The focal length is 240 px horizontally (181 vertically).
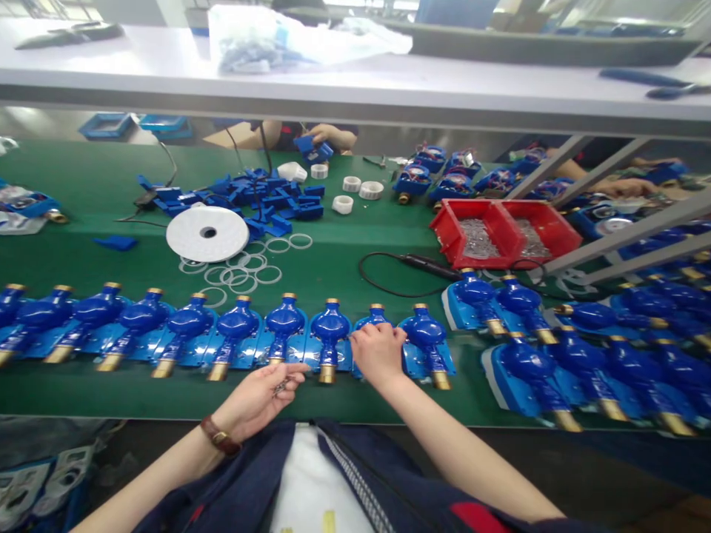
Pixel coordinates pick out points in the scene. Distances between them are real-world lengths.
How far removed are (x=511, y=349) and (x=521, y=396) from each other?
0.10m

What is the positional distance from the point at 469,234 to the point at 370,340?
0.56 m

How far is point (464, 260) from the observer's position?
0.67 meters

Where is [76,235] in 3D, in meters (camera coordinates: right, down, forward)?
(-0.765, -0.116, 0.554)

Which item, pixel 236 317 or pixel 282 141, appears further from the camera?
pixel 282 141

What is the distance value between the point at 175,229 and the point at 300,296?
400mm

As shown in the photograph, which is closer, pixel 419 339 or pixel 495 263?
pixel 419 339

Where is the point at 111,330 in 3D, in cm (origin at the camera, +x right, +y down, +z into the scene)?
(-47.7, 16.7, 40.1)

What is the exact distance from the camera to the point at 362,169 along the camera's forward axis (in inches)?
40.93

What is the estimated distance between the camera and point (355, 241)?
713mm

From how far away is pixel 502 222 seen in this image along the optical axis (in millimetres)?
710

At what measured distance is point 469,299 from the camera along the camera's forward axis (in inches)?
22.14

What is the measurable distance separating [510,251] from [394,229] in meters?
0.32

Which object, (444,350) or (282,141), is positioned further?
(282,141)

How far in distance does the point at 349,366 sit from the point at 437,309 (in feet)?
0.97

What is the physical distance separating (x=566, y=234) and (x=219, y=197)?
996mm

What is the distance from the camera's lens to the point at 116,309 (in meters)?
0.41

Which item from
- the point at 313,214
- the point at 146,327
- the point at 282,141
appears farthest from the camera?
the point at 282,141

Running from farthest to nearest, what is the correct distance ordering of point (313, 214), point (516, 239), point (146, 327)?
point (313, 214) > point (516, 239) > point (146, 327)

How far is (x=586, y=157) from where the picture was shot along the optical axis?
111.5 cm

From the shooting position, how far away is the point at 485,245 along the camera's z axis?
71.9cm

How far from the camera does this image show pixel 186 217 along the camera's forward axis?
56.9 centimetres

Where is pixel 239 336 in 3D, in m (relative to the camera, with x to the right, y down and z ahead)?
(-0.222, 0.176, 0.421)
